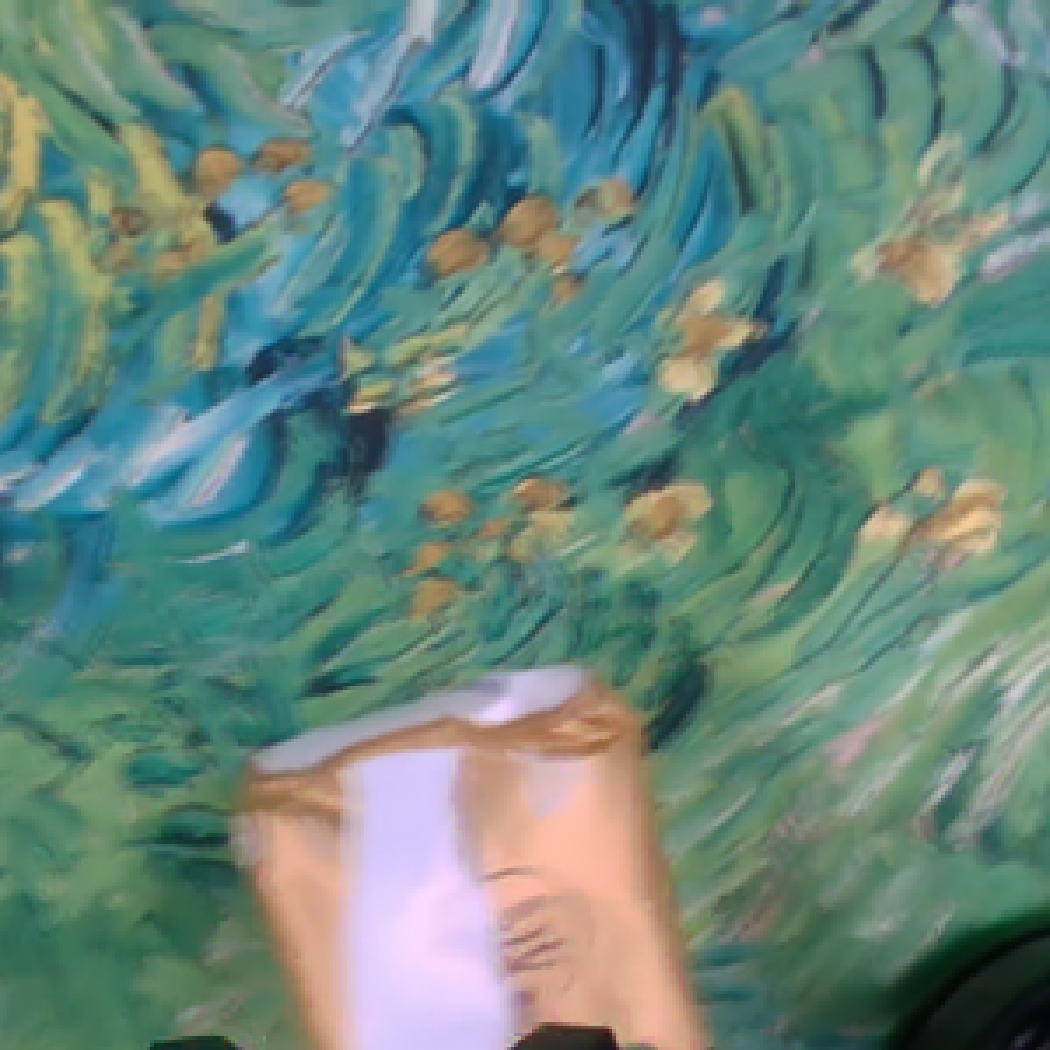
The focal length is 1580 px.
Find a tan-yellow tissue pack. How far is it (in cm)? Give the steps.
Position in the image: (453, 859)
Endpoints: (271, 931), (658, 850)
Apparent size = √((658 - 271)² + (931 - 850)²) = 395 px
Physical size ≈ 9.2 cm
Distance = focal length · physical size / apparent size = 1580 · 9.2 / 395 = 36.8 cm
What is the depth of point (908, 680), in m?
0.417
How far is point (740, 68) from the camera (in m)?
0.415
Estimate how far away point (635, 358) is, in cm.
41.4
